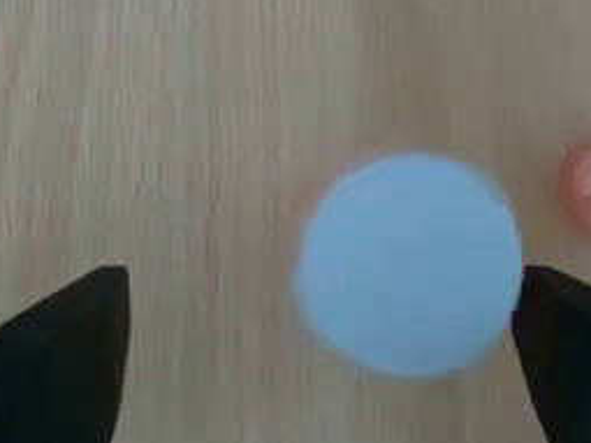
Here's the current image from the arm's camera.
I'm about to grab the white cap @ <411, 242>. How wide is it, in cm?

2.6 centimeters

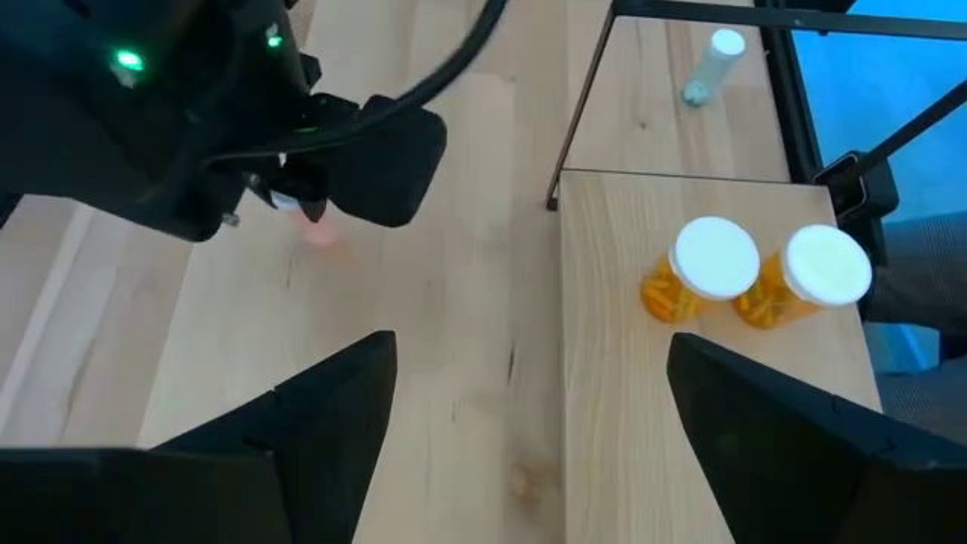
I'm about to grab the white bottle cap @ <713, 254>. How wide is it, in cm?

4.5 centimeters

